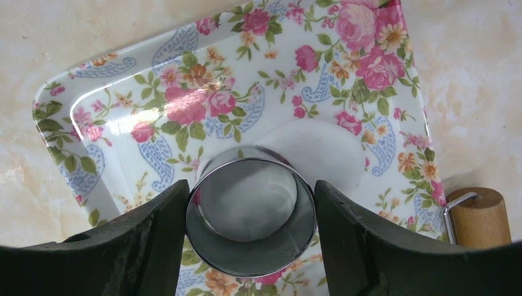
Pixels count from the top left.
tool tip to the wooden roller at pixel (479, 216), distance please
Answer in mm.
approx 149 mm
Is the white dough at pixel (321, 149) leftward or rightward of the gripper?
Right, judging by the image.
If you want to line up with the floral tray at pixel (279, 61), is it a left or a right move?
From what I can see, right.
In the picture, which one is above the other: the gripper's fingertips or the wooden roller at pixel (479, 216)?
The gripper's fingertips appear above the wooden roller at pixel (479, 216) in the picture.
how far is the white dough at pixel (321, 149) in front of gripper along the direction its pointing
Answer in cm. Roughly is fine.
Something like 3 cm.
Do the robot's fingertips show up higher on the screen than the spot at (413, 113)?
No.
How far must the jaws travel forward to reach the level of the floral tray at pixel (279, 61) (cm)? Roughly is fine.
The floral tray at pixel (279, 61) is 7 cm ahead.
